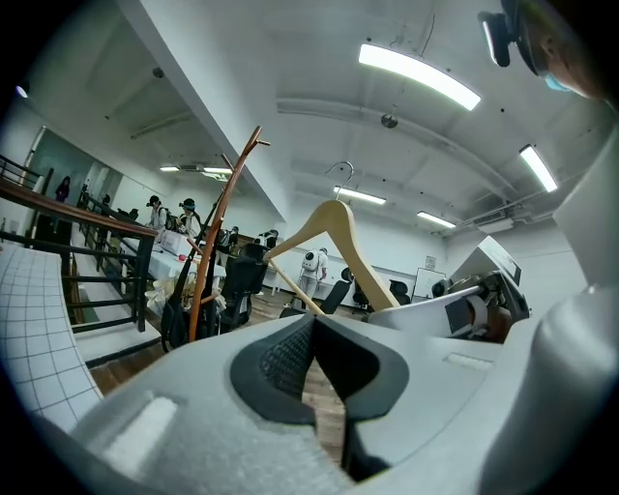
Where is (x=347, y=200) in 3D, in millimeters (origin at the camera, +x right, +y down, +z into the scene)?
(1056, -1233, 3901)

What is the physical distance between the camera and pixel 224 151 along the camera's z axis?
57.69 inches

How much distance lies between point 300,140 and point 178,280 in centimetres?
313.8

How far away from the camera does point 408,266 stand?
12.903ft

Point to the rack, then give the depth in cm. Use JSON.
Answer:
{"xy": [210, 248], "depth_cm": 53.1}

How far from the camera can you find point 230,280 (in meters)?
1.112

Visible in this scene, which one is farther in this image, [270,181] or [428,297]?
[428,297]

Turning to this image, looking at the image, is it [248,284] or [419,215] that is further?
[419,215]

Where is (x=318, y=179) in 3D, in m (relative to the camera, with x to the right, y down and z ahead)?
(0.229, -1.685, 3.559)

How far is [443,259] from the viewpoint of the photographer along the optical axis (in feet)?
12.732

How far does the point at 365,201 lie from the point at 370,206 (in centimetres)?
27.0

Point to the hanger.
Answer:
(334, 237)

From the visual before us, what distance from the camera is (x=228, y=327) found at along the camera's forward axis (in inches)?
43.98

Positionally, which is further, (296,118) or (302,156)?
(302,156)

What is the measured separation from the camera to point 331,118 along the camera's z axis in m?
1.852

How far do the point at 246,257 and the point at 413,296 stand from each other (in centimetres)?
465.2

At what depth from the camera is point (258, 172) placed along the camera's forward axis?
2101 millimetres

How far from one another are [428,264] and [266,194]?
16.601 ft

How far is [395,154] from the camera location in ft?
7.361
